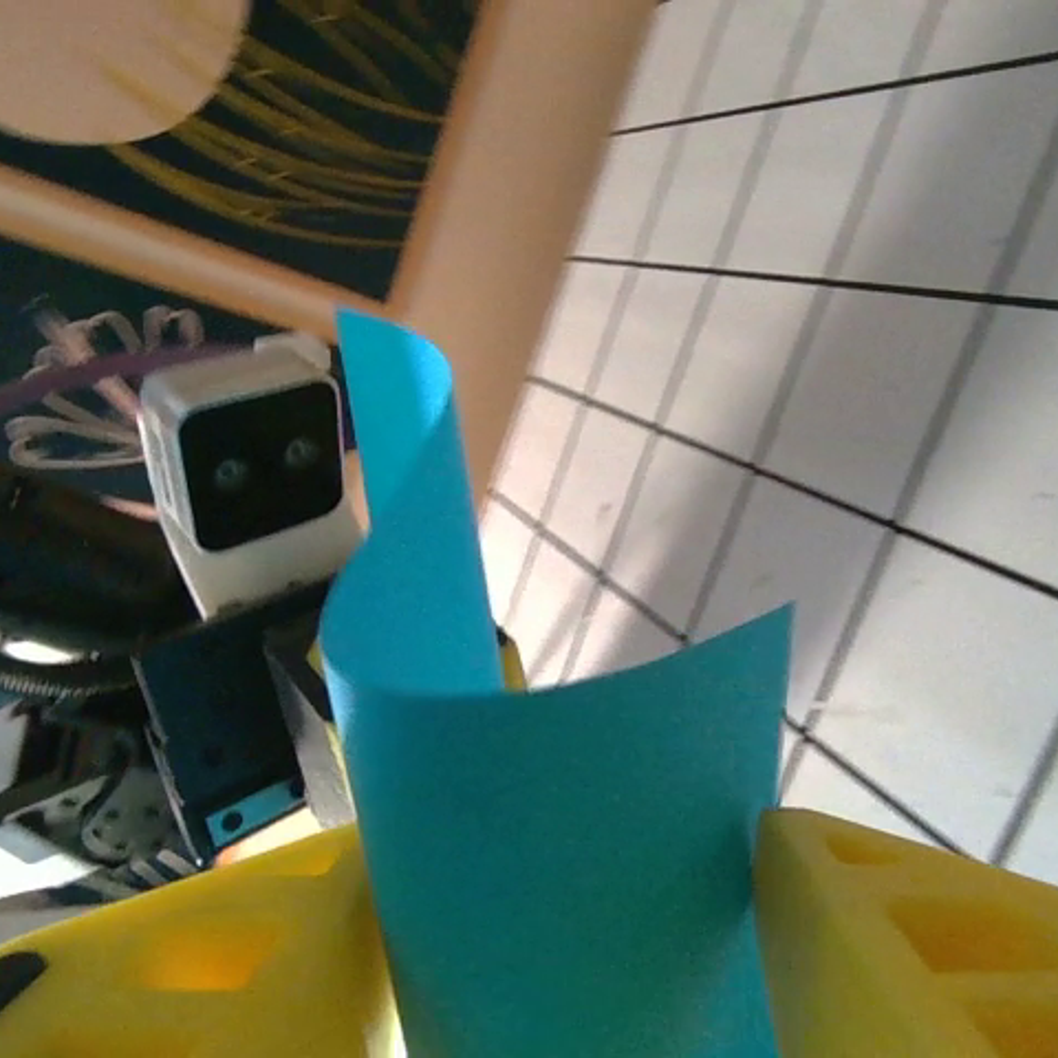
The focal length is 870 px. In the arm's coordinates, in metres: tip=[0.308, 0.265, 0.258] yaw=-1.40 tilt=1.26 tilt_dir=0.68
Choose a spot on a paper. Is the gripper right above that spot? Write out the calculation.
Paper: at (534, 816)
Going straight down, the gripper lands: right of the image
Offset right in the image ≈ 0.016 m (as if seen from straight overhead; perspective puts the point's pixel left of the landing spot)
Offset up in the image ≈ 0.000 m
Image right, in the arm's axes = (cos(yaw), sin(yaw)) = (cos(-1.40), sin(-1.40)) = (0.170, -0.985)
Image up, in the arm's axes = (-sin(yaw), cos(yaw)) = (0.985, 0.170)
Move = offset right * image right + offset up * image up = 0.016 * (0.170, -0.985) + 0.000 * (0.985, 0.170) = (0.003, -0.016) m
New position = tip + move = (0.308, 0.265) + (0.003, -0.016) = (0.311, 0.249) m
Length of the move = sqrt(0.003^2 + (-0.016)^2) = 0.016 m
Lined up (within 0.02 m)? 0.016 < 0.02, so yes
